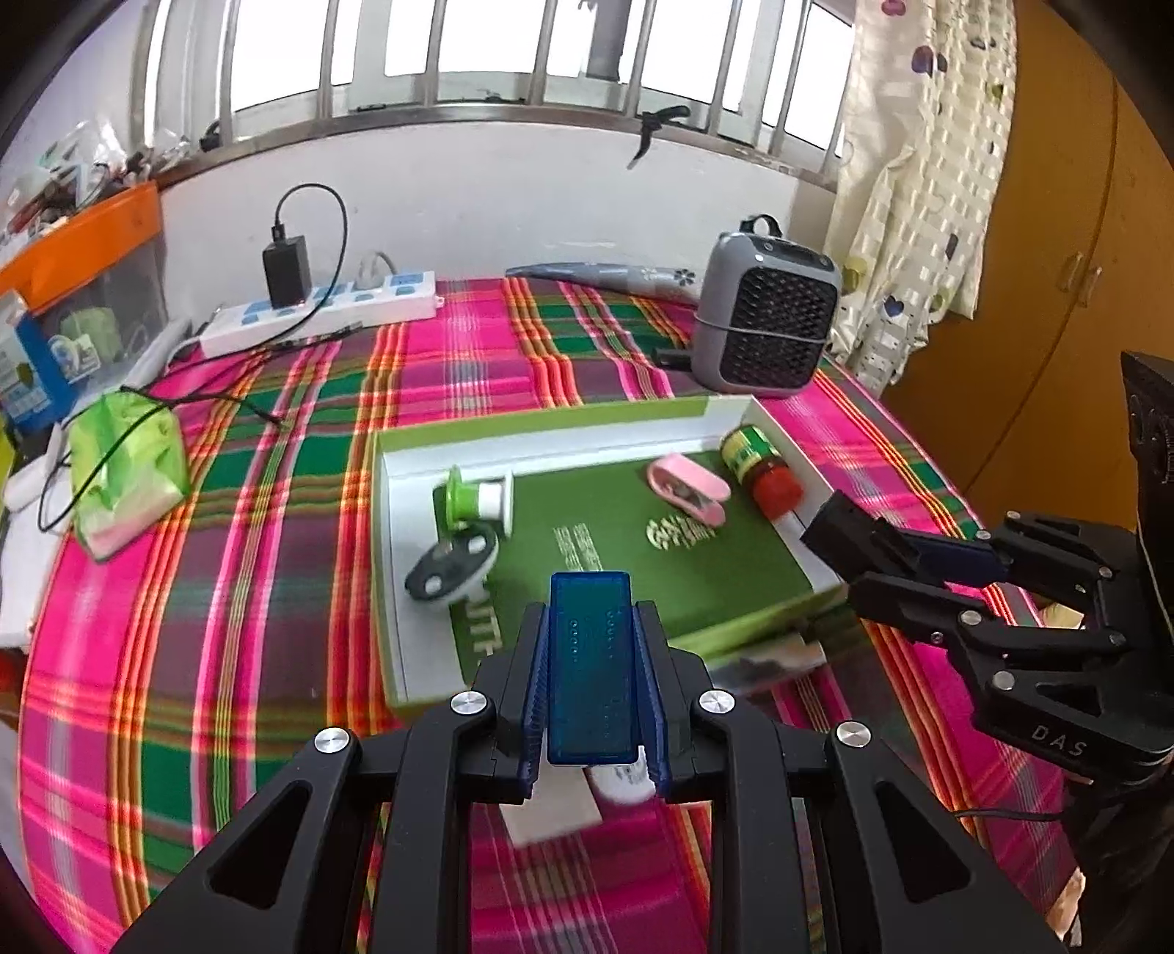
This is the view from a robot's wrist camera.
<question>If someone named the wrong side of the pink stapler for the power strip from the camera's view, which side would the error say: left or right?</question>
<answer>Right.</answer>
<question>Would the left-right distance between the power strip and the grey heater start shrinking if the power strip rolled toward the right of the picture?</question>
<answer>Yes.</answer>
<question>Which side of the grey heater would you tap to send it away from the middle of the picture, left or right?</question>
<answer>Left.</answer>
